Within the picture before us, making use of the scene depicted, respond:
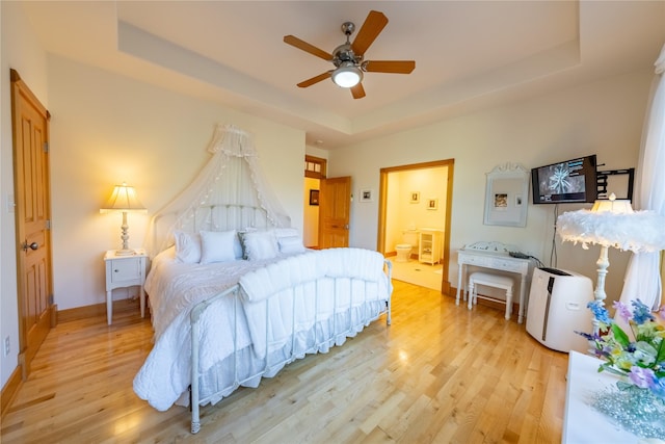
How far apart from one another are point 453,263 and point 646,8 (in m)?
3.13

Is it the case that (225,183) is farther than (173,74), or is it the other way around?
(225,183)

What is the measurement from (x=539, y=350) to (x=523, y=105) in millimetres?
2895

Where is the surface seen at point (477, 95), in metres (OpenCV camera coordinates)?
(1.79, -1.57, 3.13)

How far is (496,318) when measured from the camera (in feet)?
10.5

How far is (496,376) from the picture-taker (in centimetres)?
206

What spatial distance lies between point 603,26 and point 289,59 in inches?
110

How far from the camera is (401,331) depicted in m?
2.79

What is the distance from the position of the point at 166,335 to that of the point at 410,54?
3326 millimetres

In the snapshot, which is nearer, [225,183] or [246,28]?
[246,28]

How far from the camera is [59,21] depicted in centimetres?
208

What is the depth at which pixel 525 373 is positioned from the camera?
2109 mm

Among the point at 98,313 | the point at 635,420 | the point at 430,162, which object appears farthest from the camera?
the point at 430,162

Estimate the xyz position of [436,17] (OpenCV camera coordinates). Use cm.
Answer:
(91, -179, 221)

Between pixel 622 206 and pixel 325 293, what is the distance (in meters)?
2.39

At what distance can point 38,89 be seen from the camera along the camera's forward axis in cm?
232

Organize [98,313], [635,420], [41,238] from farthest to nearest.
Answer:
[98,313] → [41,238] → [635,420]

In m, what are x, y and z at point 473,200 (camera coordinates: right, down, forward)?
(2.11, -0.33, 3.79)

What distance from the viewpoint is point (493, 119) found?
351cm

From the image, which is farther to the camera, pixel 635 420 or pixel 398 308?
pixel 398 308

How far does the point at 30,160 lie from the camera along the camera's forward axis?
2152mm

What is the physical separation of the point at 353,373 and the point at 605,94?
3851 mm

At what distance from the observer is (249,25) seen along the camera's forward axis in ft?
7.79
